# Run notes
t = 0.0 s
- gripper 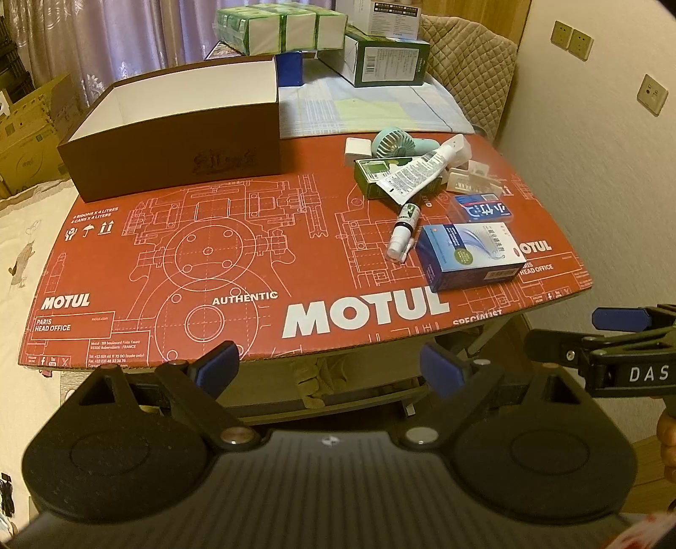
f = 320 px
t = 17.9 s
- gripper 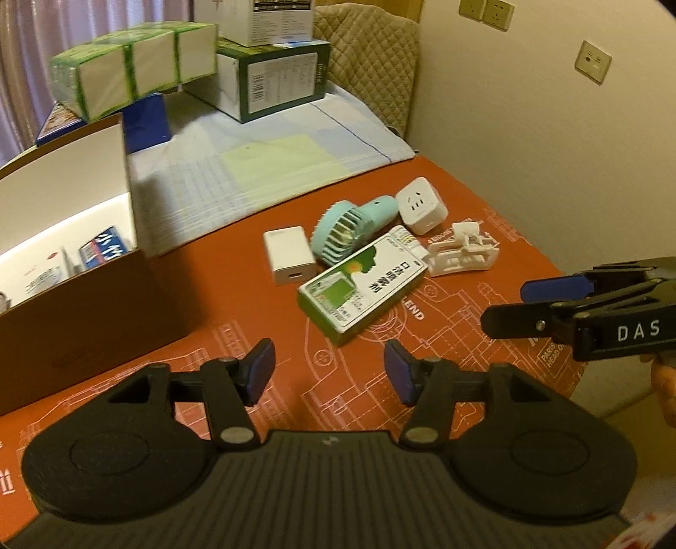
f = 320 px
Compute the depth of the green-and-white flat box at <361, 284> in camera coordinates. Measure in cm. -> 25.9 centimetres
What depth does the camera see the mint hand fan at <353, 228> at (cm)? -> 27.1 centimetres
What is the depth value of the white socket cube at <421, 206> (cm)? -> 32.3 centimetres
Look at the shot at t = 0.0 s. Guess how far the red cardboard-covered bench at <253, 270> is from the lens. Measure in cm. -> 32.2 centimetres
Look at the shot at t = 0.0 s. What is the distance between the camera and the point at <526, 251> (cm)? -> 36.5 centimetres
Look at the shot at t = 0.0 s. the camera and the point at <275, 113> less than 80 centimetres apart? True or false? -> True
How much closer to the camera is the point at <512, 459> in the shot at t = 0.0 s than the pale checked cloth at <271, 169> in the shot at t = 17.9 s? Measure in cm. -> 34.4 centimetres
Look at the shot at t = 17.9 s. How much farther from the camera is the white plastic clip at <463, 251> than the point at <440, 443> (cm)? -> 23.6 centimetres
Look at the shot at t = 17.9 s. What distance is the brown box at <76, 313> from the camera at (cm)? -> 15.0 centimetres
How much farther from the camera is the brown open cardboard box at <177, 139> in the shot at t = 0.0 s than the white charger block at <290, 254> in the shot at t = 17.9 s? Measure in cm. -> 6.2 centimetres
